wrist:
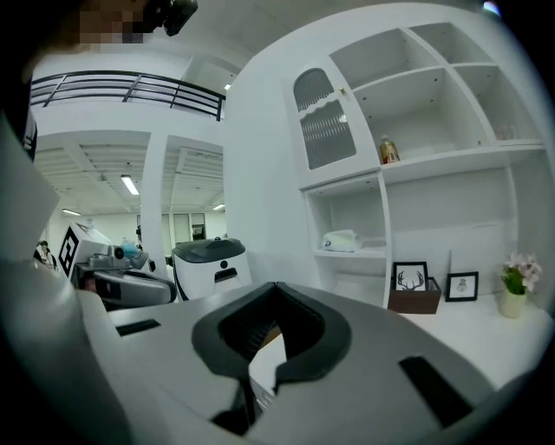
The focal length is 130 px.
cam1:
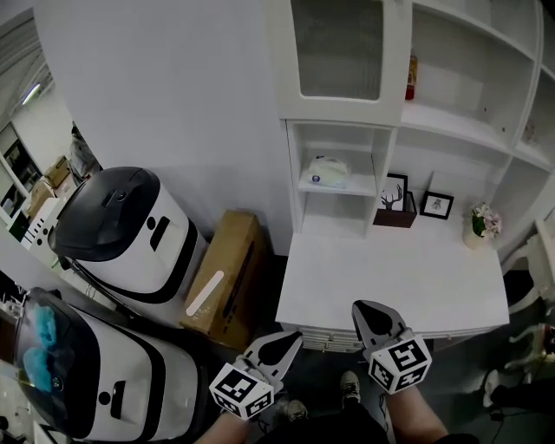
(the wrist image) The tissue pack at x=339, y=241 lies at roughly 435 millimeters from the camera.
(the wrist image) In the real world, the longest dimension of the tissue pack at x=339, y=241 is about 123 millimeters.
